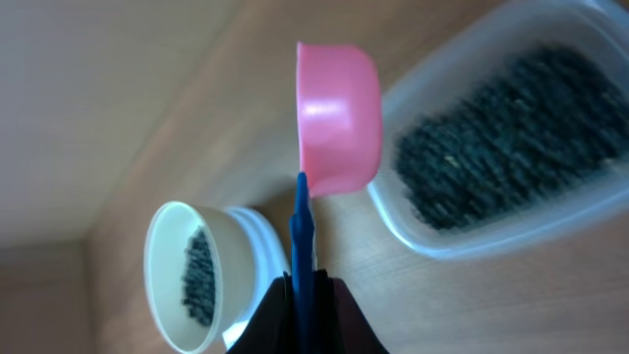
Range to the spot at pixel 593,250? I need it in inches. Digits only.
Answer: 8.1
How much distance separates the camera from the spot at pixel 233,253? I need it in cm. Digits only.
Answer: 32.8
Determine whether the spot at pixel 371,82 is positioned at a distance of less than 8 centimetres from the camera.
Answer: no
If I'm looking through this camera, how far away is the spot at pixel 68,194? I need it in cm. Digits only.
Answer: 72.7
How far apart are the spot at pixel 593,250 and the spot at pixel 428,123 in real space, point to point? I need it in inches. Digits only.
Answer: 5.3
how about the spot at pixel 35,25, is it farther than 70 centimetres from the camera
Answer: no
